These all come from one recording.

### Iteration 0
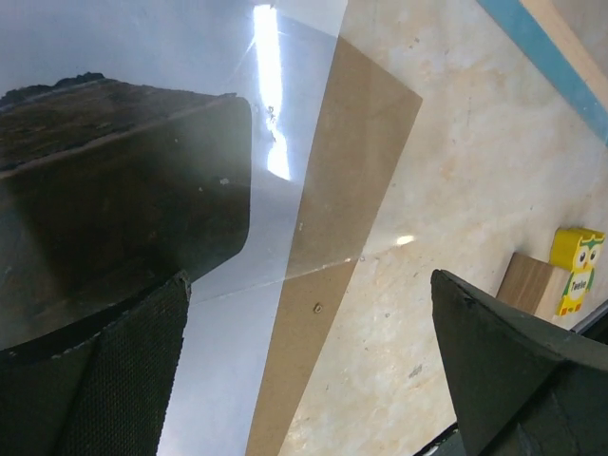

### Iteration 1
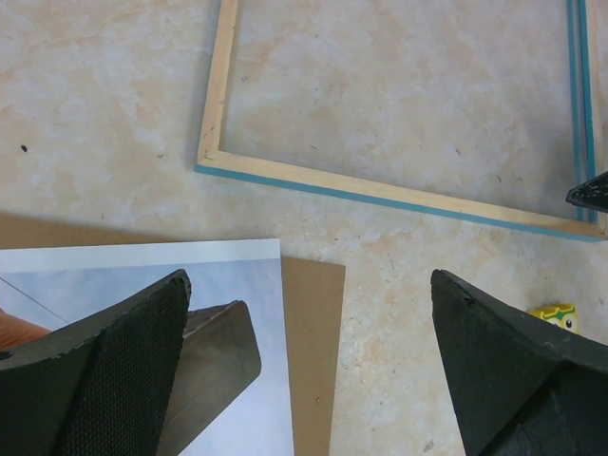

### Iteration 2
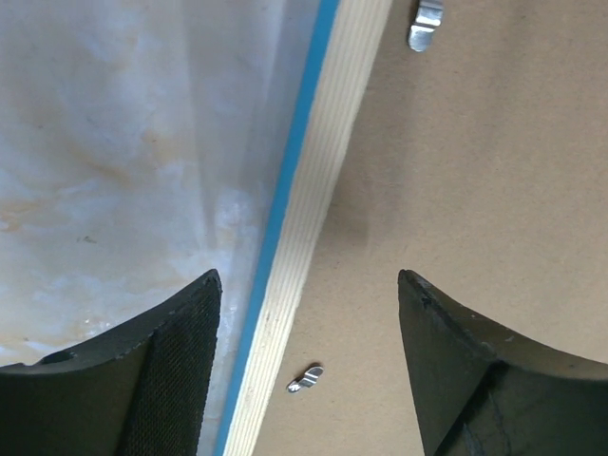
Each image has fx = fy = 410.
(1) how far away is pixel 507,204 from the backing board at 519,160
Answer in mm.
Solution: About 21 mm, straight-line.
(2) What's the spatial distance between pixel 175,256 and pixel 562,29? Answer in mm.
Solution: About 165 mm.
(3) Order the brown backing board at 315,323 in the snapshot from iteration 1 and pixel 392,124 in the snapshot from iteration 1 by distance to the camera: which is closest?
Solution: The brown backing board at 315,323 in the snapshot from iteration 1 is nearer the lens.
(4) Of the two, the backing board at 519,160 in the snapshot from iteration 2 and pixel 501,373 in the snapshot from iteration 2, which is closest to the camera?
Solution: Pixel 501,373 in the snapshot from iteration 2.
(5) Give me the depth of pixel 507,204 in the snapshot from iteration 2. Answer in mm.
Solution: Approximately 178 mm.
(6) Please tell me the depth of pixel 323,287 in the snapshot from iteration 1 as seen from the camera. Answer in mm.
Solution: Maybe 345 mm.
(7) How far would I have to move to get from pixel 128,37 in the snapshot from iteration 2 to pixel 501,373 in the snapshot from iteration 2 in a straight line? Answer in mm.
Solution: ~128 mm
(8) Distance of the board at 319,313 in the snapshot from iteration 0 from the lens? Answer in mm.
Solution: It's 202 mm away.
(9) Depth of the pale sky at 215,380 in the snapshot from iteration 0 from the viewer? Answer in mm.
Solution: About 180 mm.
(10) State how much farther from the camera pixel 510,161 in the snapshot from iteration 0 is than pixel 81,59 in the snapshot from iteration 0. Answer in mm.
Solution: by 141 mm
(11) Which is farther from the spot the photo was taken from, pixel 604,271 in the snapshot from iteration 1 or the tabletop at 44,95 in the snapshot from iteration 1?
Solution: pixel 604,271 in the snapshot from iteration 1
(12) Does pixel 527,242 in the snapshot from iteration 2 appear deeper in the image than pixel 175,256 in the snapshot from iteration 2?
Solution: Yes.
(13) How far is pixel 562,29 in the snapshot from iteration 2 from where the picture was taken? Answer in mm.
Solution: 142 mm or so.
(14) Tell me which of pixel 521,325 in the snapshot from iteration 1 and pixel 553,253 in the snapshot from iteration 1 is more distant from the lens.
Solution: It's pixel 553,253 in the snapshot from iteration 1.
